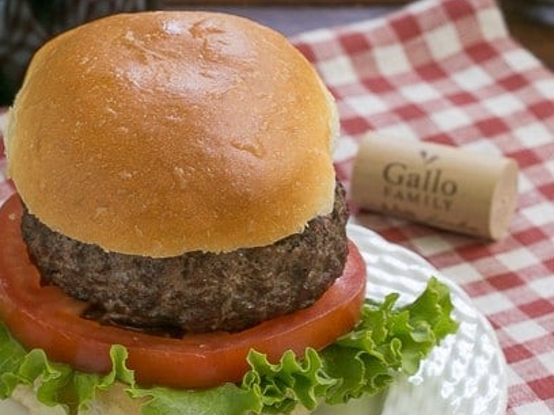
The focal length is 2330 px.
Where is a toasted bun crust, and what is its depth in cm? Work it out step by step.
Location: (174, 134)
Edges: (8, 129), (334, 137)
Span in pixels = √((334 - 8)² + (137 - 129)²) = 326 px
Physical span ≈ 8.1 cm
Distance = focal length × physical span / span in pixels = 2330 × 8.1 / 326 = 57.9 cm
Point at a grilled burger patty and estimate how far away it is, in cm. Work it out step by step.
Location: (196, 277)
Edges: (44, 280), (342, 269)
Span in pixels = √((342 - 44)² + (280 - 269)²) = 298 px
Physical span ≈ 7.4 cm
Distance = focal length × physical span / span in pixels = 2330 × 7.4 / 298 = 57.9 cm
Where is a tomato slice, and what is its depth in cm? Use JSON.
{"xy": [145, 349], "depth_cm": 57.6}
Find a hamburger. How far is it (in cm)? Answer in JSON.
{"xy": [179, 247], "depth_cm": 56.6}
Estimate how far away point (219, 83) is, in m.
0.584
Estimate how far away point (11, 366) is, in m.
0.589
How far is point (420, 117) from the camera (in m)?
0.775
